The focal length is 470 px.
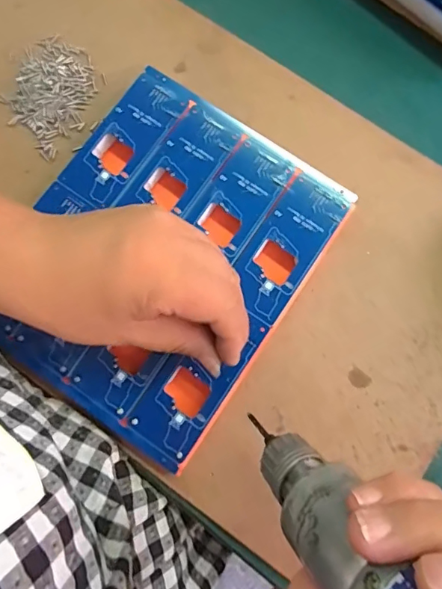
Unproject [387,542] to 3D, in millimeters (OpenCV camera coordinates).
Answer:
(50, 72, 146)

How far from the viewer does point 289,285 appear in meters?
0.279

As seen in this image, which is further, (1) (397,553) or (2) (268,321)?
(2) (268,321)

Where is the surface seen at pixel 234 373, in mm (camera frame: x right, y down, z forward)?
(9, 43, 278)

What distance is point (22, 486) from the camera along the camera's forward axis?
0.660ft

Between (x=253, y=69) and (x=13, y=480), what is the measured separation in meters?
0.275

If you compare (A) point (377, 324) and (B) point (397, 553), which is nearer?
(B) point (397, 553)

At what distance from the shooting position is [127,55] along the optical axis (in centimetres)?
31.9

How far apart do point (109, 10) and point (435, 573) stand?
1.182 ft

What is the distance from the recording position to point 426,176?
29.3cm

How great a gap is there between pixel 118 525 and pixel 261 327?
0.400 ft

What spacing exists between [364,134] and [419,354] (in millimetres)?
147

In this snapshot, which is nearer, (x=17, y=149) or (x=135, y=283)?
(x=135, y=283)

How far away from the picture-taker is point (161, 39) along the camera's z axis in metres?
0.318

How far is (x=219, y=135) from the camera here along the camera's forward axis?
0.953ft

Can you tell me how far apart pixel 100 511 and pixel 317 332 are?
0.152 meters

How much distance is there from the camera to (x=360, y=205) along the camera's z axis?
0.976 ft

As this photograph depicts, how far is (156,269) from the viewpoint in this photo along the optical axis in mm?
202

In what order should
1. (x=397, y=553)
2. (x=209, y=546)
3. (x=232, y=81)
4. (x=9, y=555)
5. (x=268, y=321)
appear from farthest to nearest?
1. (x=209, y=546)
2. (x=232, y=81)
3. (x=268, y=321)
4. (x=9, y=555)
5. (x=397, y=553)

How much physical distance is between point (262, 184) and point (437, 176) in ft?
0.384

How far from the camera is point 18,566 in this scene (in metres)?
0.186

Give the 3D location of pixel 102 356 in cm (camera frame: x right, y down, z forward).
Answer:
(-6.7, 3.3, 28.5)

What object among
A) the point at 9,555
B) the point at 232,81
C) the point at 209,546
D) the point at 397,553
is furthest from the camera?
the point at 209,546
